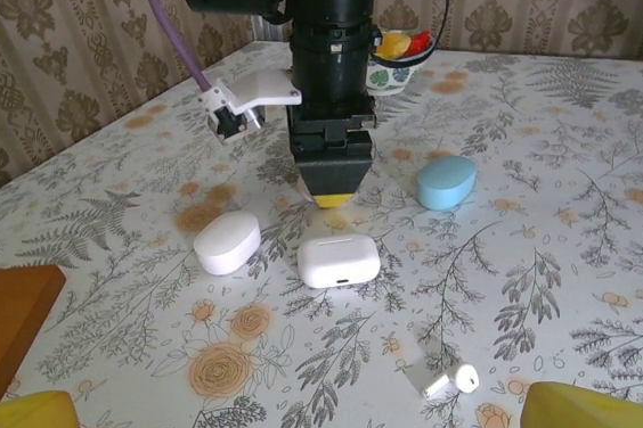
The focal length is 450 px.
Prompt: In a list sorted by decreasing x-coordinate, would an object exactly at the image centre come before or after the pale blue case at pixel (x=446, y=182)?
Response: after

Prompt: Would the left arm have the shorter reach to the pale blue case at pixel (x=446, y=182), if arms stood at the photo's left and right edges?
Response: no

